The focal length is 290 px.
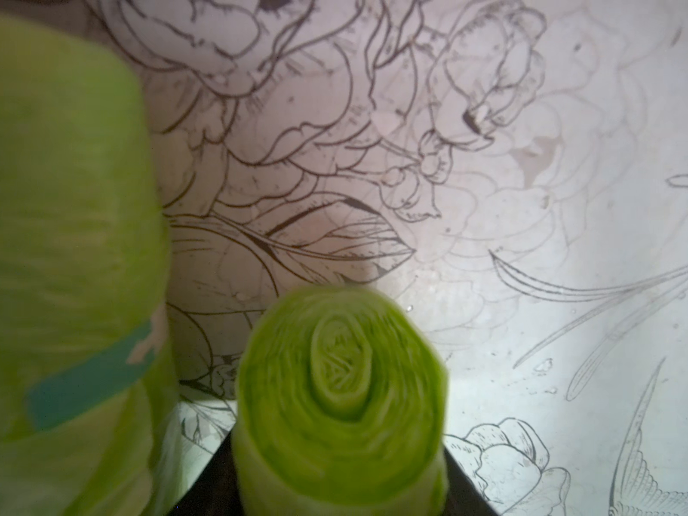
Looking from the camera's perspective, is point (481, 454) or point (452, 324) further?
point (481, 454)

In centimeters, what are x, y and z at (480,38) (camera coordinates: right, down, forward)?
(3.3, -5.0, 7.0)

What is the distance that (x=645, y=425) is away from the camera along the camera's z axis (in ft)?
0.444

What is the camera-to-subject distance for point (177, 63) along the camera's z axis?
2.52 inches

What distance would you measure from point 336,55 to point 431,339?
0.086 metres

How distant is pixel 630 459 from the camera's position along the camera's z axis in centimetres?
14.4

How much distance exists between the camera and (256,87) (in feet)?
0.223

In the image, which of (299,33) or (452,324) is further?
(452,324)

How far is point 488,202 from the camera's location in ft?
0.283

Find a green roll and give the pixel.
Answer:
(339, 392)

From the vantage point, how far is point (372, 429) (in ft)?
0.219

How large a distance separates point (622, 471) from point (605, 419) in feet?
0.135

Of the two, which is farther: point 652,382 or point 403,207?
point 652,382

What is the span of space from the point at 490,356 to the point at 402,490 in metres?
0.063

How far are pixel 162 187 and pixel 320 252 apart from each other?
0.146 ft

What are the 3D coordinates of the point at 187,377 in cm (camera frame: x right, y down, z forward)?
(-5.3, 3.8, 9.6)

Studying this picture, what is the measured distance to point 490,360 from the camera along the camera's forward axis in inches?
4.33

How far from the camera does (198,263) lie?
8.2 centimetres
